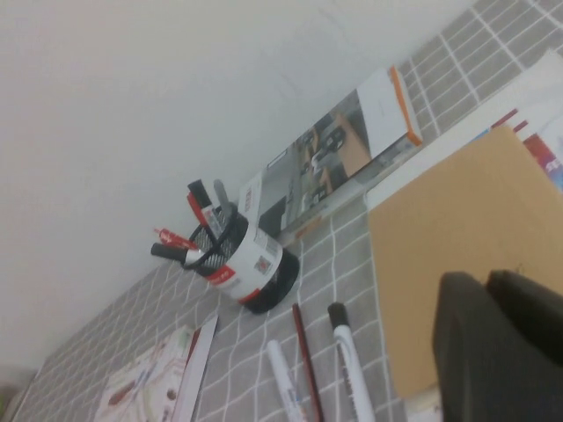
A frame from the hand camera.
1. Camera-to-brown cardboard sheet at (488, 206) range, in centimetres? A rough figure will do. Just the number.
38
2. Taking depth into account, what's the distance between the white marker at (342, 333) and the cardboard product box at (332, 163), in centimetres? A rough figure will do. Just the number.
25
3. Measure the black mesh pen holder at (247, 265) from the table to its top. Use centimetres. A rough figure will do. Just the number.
9
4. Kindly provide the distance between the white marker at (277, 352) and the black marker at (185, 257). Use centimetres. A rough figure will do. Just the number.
14
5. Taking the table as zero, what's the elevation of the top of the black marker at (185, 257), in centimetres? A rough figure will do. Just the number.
13
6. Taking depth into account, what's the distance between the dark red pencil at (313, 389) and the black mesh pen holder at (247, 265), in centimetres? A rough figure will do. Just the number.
16
